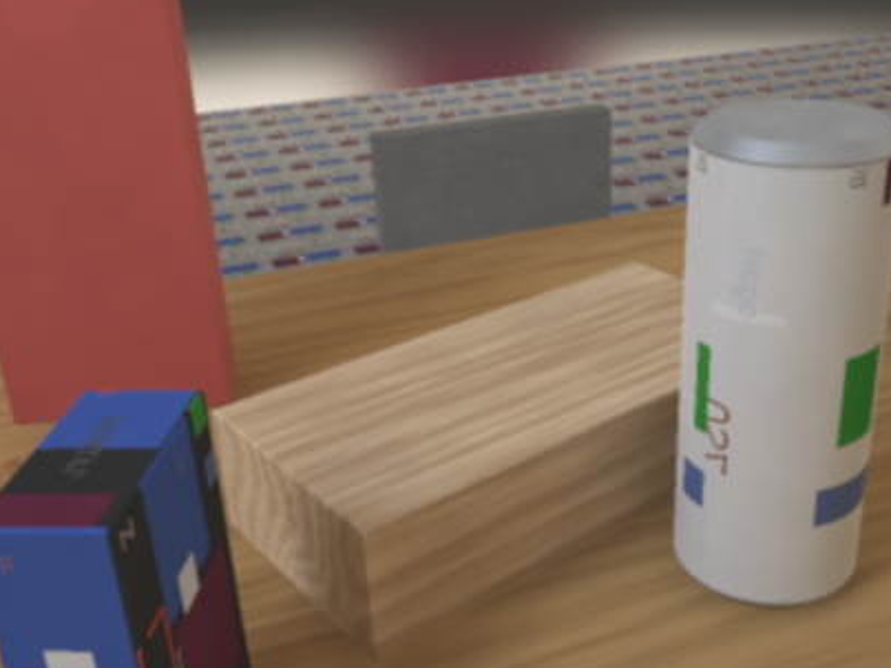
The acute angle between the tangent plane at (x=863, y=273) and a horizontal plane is 90 deg.
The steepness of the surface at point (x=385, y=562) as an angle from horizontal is 90 deg.
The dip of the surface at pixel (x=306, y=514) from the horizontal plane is 90 deg.
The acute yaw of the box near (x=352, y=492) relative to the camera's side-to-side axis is 36 deg.
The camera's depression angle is 25 deg.
